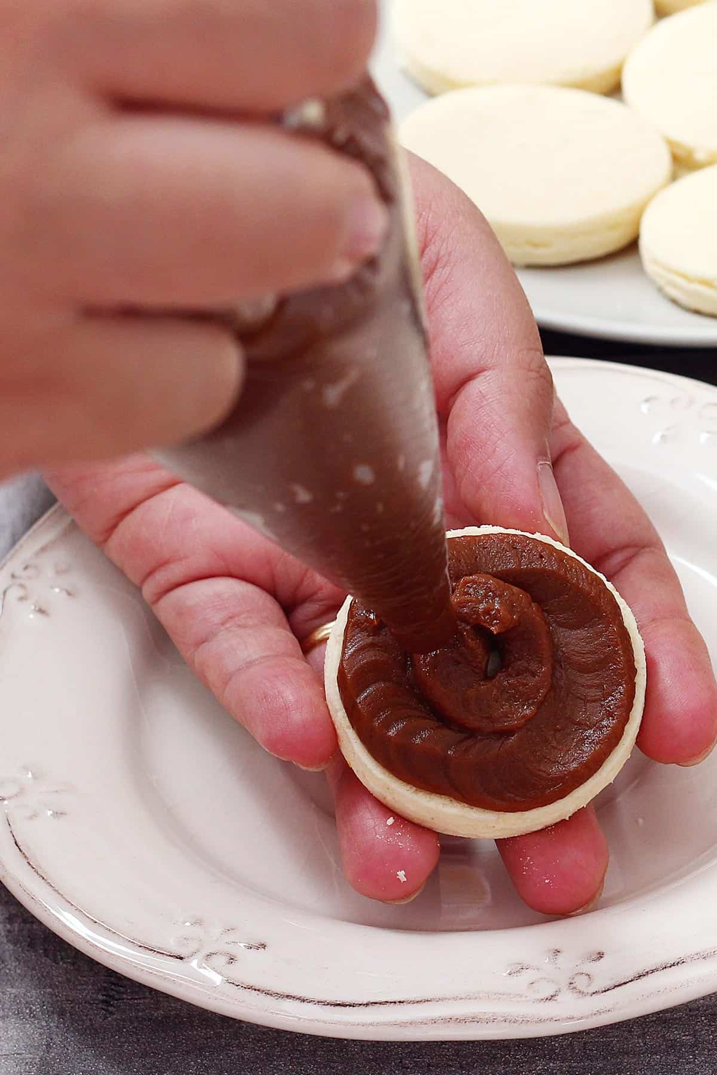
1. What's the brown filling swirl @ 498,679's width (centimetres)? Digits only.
5.2
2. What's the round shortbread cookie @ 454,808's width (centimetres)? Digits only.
5.6
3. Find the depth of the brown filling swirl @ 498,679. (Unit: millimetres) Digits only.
302
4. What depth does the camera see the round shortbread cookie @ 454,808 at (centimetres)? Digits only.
30.2
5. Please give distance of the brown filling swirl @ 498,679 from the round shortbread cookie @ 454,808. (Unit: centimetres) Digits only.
2.5
